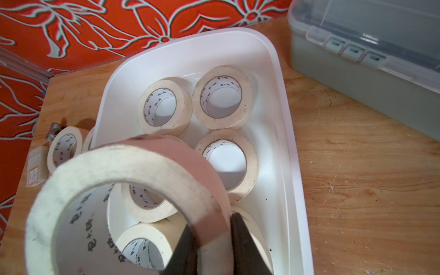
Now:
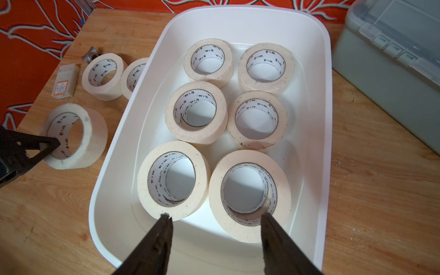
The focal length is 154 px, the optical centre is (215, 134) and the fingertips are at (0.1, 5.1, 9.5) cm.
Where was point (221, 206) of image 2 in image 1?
out of view
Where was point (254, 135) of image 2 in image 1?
[229, 180]
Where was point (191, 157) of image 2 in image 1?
[156, 242]
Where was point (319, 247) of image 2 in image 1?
out of view
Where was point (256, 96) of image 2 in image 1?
[217, 137]
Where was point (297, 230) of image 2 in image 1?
out of view
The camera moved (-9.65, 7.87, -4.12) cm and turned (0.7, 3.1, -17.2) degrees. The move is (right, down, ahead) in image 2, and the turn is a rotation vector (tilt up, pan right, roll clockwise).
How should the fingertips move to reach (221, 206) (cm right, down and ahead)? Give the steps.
Same point in image 1: out of view, so can't triangulate
Depth ≈ 22.3 cm
Right of the camera ≈ 0.9 cm
Down from the camera ≈ 9.7 cm
From the fingertips = (right, down, depth) - fingertips = (0.9, 9.7, 22.3) - (0.1, 5.1, 9.5) = (0.8, 4.6, 12.8) cm
Would closing now pinch that exact spot? no
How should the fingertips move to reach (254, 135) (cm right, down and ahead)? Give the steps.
Same point in image 1: (229, 180)
Lens distortion: small
Corrected for the turn = (229, 180) rotated by (-0.7, -3.1, 17.2) degrees = (206, 183)
Parallax in x = 206 - 254 = -48 px
Pixels from centre = 206 - 215 = -9 px
Depth = (focal length * move right - pixels from centre * move ahead) / parallax = (154 * (-9.65) - (-9) * (-4.12)) / (-48) = (-1486.1 - 37.08) / (-48) = -1523.18 / (-48) = 31.7 cm
Right of the camera = (x - centre x) * depth / focal length = (254 - 215) * 31.7 / 154 = 8.0 cm
Down from the camera = (y - centre y) * depth / focal length = (135 - 134) * 31.7 / 154 = 0.2 cm
From the fingertips = (right, down, depth) - fingertips = (8.0, 0.2, 31.7) - (0.1, 5.1, 9.5) = (7.9, -4.9, 22.2) cm
Would closing now pinch that exact spot? no
